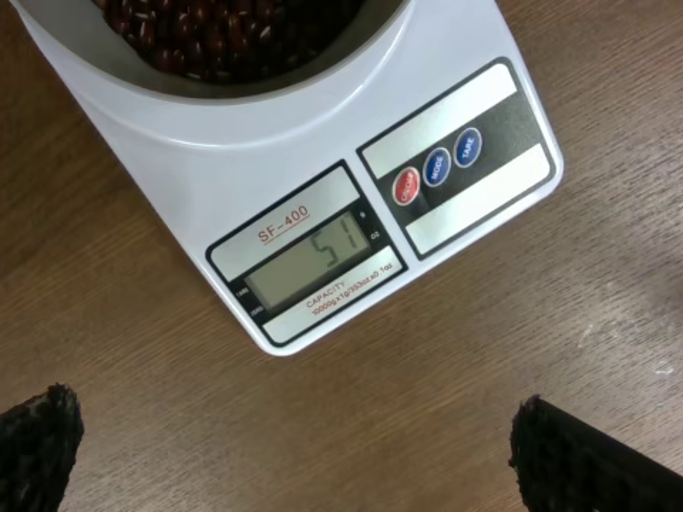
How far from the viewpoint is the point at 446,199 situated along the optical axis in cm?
19.7

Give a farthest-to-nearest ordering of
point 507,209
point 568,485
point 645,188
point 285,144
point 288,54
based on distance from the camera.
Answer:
point 645,188, point 507,209, point 285,144, point 288,54, point 568,485

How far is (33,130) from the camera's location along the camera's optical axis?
18.9 cm

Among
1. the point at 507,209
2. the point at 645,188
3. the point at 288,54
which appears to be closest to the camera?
the point at 288,54

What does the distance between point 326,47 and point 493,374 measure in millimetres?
172

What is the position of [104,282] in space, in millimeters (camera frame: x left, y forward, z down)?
(110, 205, 12)

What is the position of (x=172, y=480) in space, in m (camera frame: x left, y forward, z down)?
(0.086, 0.228, 0.114)

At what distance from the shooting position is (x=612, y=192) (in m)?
0.222

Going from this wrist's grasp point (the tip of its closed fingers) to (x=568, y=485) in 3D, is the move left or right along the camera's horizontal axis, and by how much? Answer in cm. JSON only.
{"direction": "right", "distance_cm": 4.7}

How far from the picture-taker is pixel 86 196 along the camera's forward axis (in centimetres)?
19.7

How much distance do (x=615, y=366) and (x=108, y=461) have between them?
0.850 feet

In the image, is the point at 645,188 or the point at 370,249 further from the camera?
the point at 645,188

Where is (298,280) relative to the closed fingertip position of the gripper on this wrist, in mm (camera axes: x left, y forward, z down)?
(10, 102, -23)

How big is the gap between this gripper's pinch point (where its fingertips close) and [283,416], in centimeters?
14.2

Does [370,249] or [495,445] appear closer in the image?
[370,249]

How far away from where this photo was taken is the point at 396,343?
0.226 metres

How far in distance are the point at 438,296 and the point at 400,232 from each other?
4.4 centimetres

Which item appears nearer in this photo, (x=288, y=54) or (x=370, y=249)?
(x=288, y=54)

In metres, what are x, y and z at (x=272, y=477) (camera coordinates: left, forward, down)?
(0.036, 0.234, 0.114)

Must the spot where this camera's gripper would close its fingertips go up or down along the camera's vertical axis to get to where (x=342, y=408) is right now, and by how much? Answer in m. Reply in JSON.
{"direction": "down", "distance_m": 0.042}

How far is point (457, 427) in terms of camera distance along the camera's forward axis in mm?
239

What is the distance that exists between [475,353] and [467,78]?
0.127 meters

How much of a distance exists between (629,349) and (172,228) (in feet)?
0.742

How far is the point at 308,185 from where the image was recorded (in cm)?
18.5

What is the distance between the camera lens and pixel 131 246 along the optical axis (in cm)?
20.3

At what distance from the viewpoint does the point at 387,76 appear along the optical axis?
178 millimetres

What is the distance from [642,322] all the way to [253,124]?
209 millimetres
